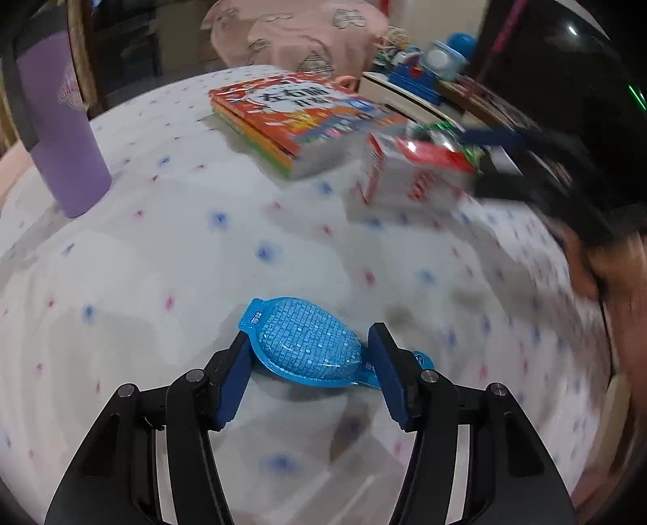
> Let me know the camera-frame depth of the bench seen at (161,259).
About 5.5in
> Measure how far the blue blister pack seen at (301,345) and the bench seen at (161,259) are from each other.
About 4.1in
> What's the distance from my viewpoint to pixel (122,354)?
About 4.1in
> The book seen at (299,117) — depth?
About 7.7in
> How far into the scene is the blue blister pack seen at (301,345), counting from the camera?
About 4.3in
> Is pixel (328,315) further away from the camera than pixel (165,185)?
No
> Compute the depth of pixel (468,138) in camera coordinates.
About 6.4in
